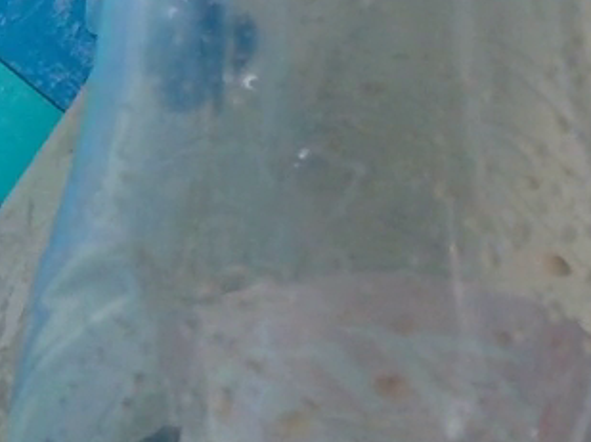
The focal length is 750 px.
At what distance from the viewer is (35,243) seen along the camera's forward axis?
20.82 inches

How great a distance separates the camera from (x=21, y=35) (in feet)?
2.05

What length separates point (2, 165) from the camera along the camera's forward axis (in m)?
0.61

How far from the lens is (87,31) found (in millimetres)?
664

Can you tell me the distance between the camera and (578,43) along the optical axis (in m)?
0.33
